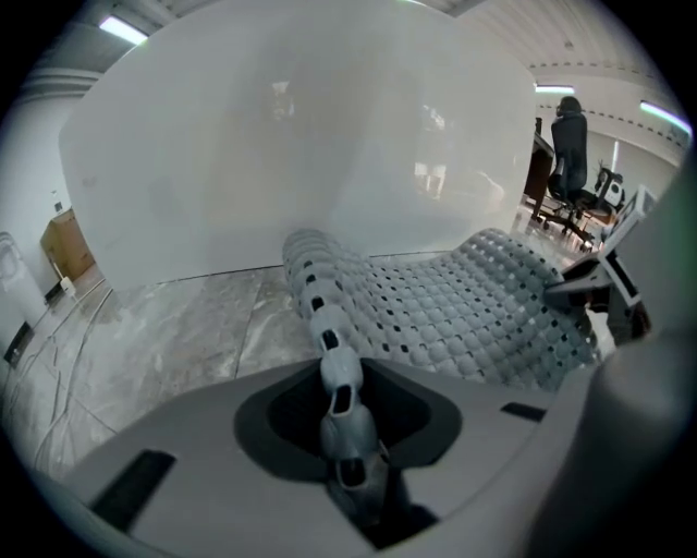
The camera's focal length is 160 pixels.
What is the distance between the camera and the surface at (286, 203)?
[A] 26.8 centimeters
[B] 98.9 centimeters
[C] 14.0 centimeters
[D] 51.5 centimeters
A
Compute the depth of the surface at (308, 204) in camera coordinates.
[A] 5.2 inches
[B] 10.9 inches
B
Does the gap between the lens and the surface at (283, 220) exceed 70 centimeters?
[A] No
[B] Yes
A
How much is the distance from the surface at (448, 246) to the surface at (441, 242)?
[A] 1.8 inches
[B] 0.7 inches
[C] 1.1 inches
C
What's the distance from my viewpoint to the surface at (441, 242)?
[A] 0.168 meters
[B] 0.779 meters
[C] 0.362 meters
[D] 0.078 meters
C
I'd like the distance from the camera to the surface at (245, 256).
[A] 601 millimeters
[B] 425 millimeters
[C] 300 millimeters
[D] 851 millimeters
C
